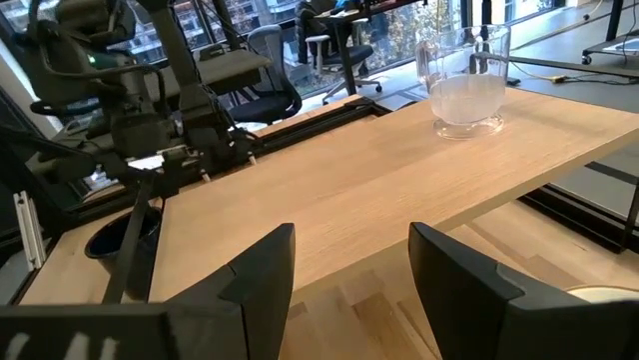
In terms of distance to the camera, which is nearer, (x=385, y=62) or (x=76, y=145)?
(x=76, y=145)

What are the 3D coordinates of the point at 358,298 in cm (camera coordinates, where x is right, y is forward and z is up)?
(3.7, 35.9, -13.1)

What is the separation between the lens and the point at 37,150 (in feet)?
1.97

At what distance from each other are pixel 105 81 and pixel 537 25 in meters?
4.80

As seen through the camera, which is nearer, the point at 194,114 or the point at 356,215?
the point at 356,215

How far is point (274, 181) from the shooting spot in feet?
1.05

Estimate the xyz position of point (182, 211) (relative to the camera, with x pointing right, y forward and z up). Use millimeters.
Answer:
(-139, 313, -30)

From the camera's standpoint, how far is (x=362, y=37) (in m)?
3.44

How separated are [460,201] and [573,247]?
0.705ft

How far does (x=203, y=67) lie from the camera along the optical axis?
1.16 meters

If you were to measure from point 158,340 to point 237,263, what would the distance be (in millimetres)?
39

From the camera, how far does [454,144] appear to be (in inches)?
11.65

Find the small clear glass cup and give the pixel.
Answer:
(464, 81)

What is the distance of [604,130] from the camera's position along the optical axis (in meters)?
0.26

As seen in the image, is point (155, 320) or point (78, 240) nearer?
point (155, 320)

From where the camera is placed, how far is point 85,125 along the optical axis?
113.9 cm

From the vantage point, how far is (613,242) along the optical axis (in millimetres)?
334

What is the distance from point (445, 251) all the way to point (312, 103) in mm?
3458
